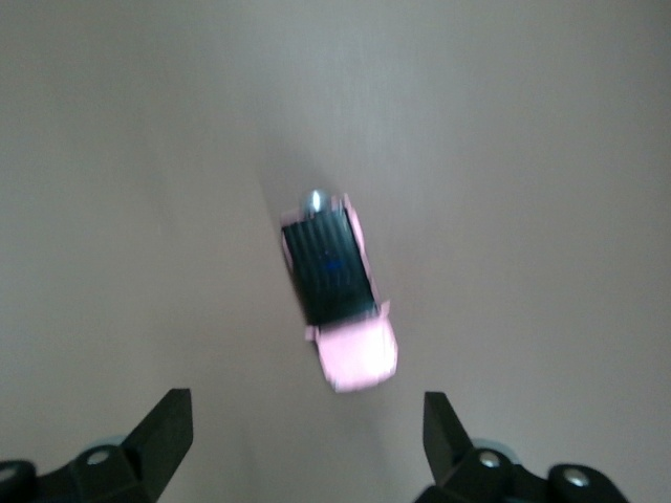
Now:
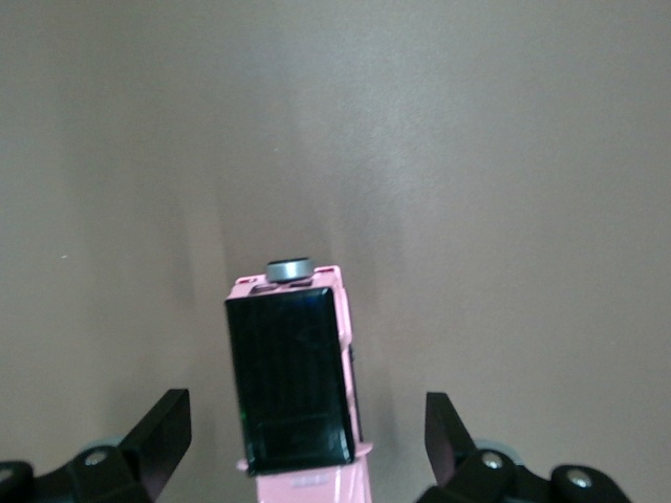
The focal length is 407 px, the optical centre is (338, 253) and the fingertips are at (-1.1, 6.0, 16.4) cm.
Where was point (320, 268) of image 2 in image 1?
[335, 196]
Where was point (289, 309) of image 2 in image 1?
[322, 224]
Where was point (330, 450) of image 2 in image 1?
[362, 308]
